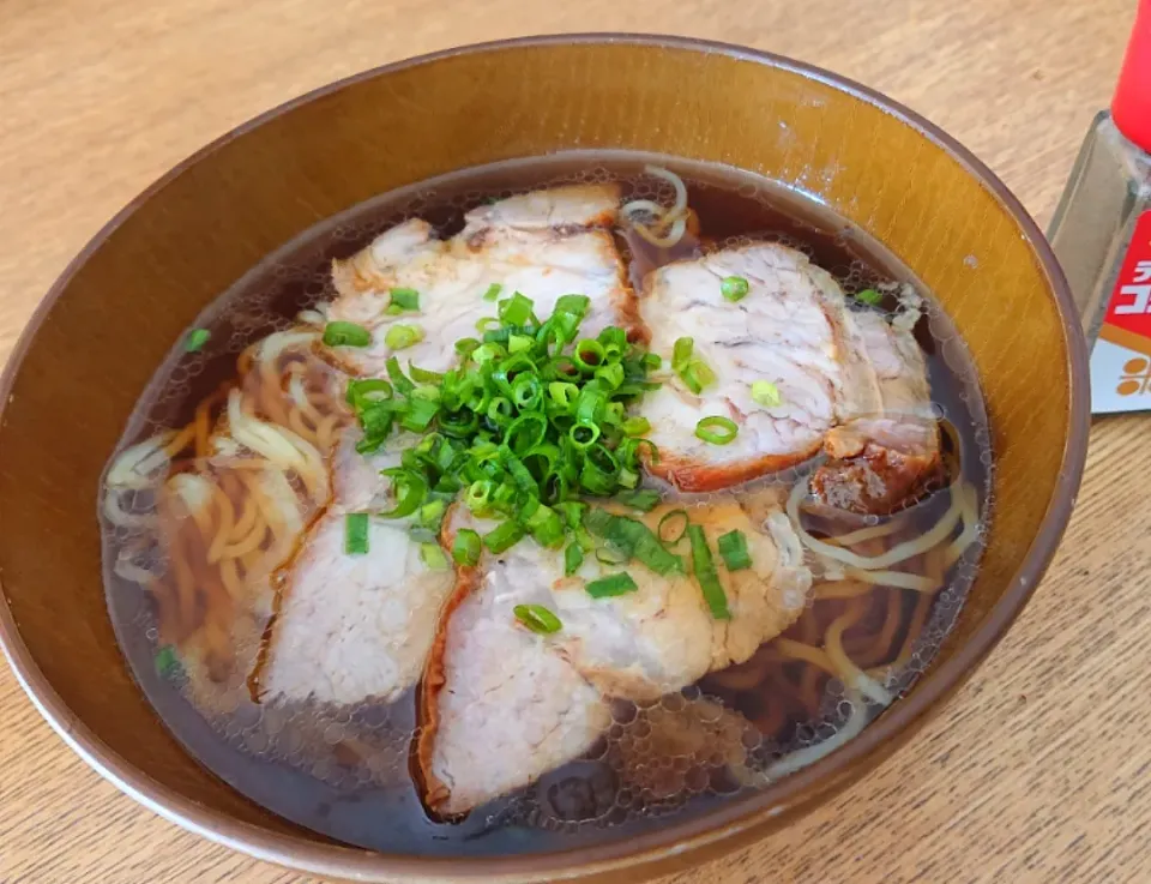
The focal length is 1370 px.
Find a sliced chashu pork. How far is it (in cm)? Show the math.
Position in the image: (584, 662)
Edge pixels: (422, 734), (796, 547)
Span in pixels = √((796 - 422)² + (734 - 547)²) = 418 px
Actual span ≈ 7.3 cm
Depth = focal length × actual span / span in pixels = 1370 × 7.3 / 418 = 23.9 cm
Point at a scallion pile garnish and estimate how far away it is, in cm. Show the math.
Position in the image: (514, 422)
Edge pixels: (361, 449), (656, 384)
Span in pixels = √((656 - 361)² + (449 - 384)²) = 302 px
Actual span ≈ 5.7 cm
Depth = focal length × actual span / span in pixels = 1370 × 5.7 / 302 = 25.9 cm
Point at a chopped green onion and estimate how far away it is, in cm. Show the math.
Position in the image: (707, 575)
Edge pixels: (691, 525), (722, 619)
Span in pixels = √((722 - 691)² + (619 - 525)²) = 99 px
Actual span ≈ 1.8 cm
Depth = focal length × actual span / span in pixels = 1370 × 1.8 / 99 = 24.9 cm
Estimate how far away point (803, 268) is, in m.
0.292
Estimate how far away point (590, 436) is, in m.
0.255
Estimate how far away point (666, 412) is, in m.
0.269
